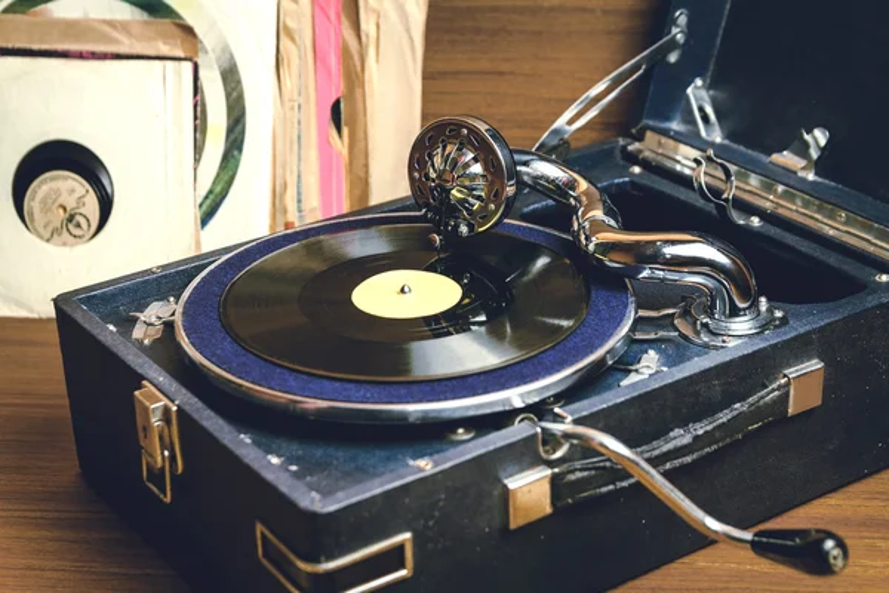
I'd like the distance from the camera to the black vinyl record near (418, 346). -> roughly 104.7 centimetres
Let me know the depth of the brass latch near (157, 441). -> roughly 103.1 centimetres
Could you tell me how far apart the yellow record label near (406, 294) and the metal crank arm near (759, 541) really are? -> roughly 26.9 centimetres
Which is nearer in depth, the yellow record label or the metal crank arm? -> the metal crank arm
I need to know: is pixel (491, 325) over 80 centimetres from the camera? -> yes
